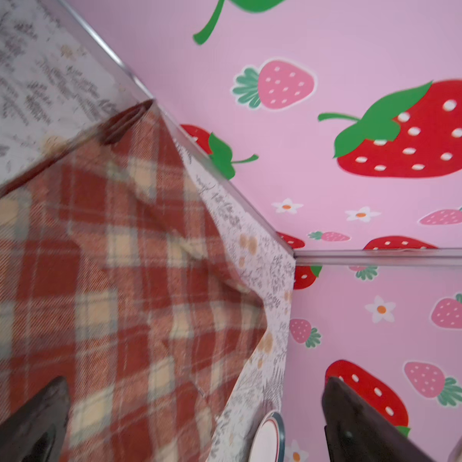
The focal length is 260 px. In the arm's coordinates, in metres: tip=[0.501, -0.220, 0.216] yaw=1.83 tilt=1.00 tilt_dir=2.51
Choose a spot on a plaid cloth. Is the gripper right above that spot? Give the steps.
Plaid cloth: pixel (83, 283)
Where the gripper would land: (11, 323)
Offset right in the picture ≈ 0.058 m
Offset up in the picture ≈ 0.029 m
Picture right, in the arm's axes = (cos(yaw), sin(yaw)) = (cos(1.83), sin(1.83)) = (-0.256, 0.967)
Picture up, in the arm's axes = (-sin(yaw), cos(yaw)) = (-0.967, -0.256)
Move = offset right × picture right + offset up × picture up = 0.058 × (-0.256, 0.967) + 0.029 × (-0.967, -0.256) = (-0.043, 0.049) m
Target = tip + move = (0.501, -0.220) + (-0.043, 0.049) = (0.458, -0.171) m
Distance to move = √((-0.043)² + 0.049²) = 0.065 m
Lined up (within 0.02 m)? 0.065 ≥ 0.02, so no
